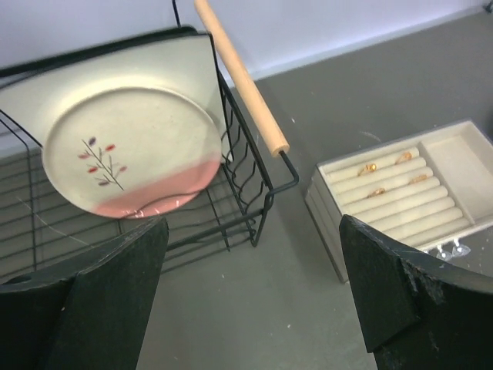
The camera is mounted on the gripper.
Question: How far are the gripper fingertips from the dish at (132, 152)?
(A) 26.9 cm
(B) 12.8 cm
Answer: (A) 26.9 cm

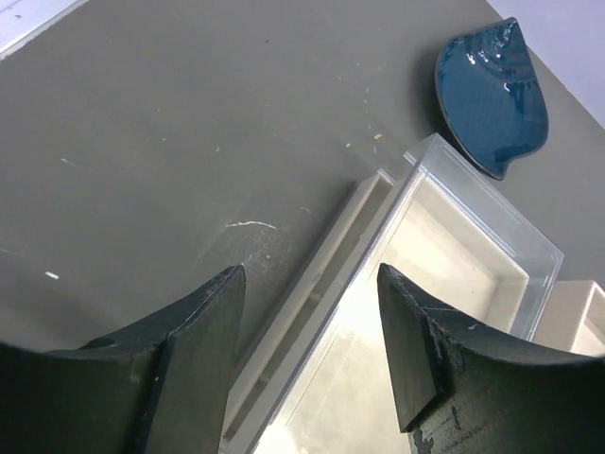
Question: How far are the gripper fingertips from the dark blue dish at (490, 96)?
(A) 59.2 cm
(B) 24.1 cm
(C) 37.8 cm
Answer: (C) 37.8 cm

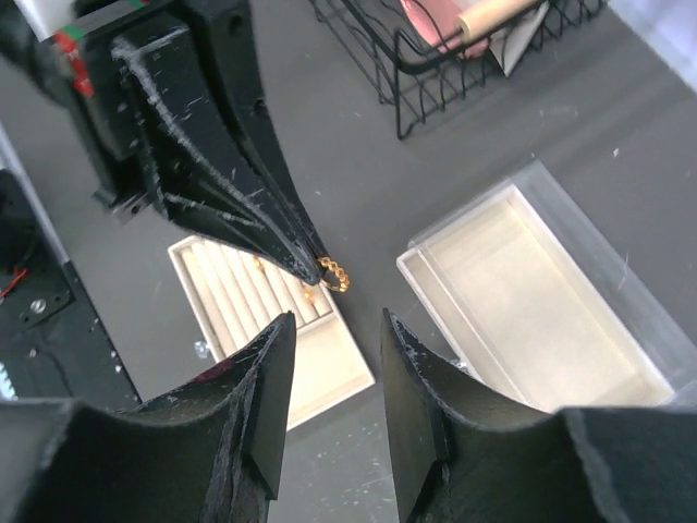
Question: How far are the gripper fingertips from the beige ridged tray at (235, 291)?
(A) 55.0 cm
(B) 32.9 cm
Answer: (B) 32.9 cm

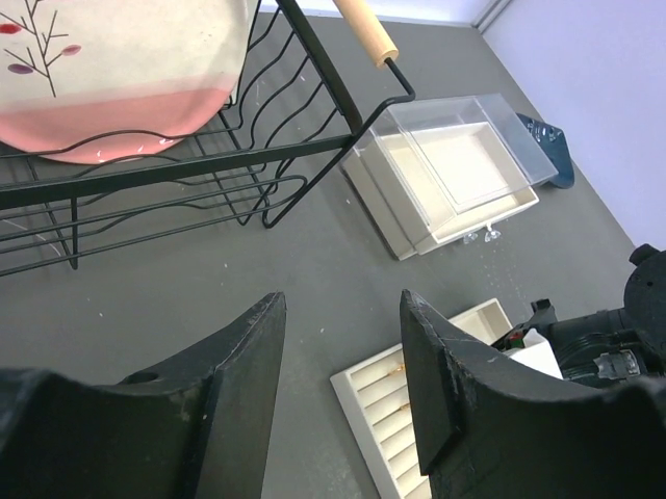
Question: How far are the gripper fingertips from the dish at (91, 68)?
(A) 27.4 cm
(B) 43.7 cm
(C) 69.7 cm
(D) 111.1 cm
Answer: (A) 27.4 cm

